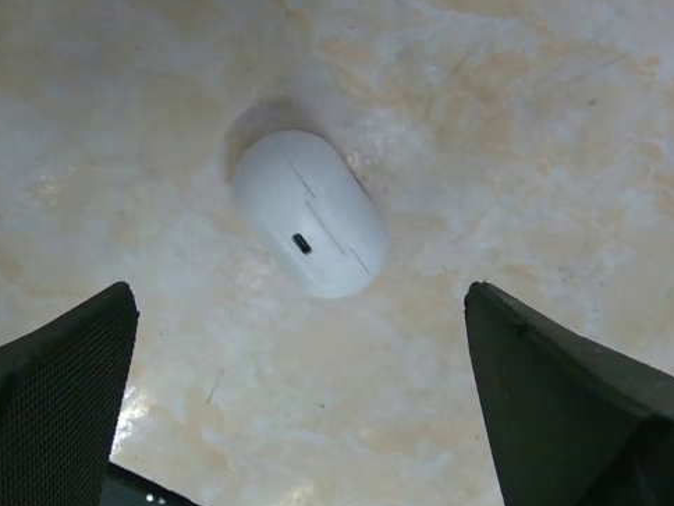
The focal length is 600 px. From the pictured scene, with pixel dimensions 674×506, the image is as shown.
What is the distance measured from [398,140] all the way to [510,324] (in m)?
0.113

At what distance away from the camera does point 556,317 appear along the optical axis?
275mm

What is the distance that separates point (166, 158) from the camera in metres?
0.204

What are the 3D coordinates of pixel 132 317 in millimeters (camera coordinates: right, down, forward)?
(-49, 15, 142)

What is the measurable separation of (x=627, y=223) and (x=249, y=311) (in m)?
0.161

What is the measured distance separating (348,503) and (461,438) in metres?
0.065

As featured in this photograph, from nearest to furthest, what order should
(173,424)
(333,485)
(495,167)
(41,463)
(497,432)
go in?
(41,463) → (497,432) → (495,167) → (173,424) → (333,485)

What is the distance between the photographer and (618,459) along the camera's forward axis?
0.081m

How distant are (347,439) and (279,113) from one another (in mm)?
158

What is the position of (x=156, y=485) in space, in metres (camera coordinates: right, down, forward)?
(-0.083, 0.106, 0.275)

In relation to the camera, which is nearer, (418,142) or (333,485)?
(418,142)

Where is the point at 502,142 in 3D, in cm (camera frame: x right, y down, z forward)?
(6.2, -4.2, 22.8)

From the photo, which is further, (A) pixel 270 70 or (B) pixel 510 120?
(B) pixel 510 120

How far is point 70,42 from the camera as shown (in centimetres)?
18.0

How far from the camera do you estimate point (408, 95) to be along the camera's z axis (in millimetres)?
212

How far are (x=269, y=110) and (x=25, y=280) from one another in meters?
0.109

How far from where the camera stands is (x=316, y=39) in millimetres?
196

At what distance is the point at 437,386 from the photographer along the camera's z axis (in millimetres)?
280

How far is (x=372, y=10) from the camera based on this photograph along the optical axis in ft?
0.641

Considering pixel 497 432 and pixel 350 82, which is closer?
pixel 497 432

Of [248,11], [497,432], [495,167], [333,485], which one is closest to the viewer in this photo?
[497,432]

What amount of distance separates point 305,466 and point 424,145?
16.1 cm

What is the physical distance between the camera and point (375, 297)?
0.250 metres
